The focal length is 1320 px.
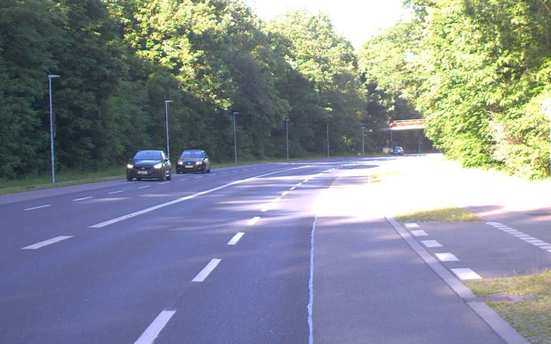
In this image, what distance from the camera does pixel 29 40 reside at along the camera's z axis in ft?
226

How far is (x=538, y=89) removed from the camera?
50.8 metres

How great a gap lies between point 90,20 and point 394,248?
56186 millimetres

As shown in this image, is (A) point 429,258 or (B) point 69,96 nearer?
(A) point 429,258

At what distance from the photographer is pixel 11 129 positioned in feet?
210

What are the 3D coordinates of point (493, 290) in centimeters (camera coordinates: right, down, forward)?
(240, 130, 1454)

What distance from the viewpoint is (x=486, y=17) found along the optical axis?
169 ft

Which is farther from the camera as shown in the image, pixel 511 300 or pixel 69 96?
pixel 69 96

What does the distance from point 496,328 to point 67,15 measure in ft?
193

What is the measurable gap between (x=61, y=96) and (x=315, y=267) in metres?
59.3

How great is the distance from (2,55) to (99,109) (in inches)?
672

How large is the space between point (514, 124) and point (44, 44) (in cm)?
2894

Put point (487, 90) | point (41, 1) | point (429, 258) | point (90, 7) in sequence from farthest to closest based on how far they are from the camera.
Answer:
point (90, 7), point (41, 1), point (487, 90), point (429, 258)

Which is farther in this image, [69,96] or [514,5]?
[69,96]

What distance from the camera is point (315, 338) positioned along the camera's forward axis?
10697mm

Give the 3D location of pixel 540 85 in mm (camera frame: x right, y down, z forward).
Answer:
(10192, -3296, 50584)

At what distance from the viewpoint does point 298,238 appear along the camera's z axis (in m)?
22.5

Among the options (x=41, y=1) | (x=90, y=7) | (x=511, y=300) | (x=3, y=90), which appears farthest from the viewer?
(x=90, y=7)

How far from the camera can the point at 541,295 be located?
13.9 m

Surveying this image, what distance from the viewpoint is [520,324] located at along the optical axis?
1169 cm

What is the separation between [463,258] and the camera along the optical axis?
1872 centimetres

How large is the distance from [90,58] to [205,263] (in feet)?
192

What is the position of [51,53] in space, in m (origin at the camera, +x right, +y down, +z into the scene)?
(-11.75, -6.18, 69.64)
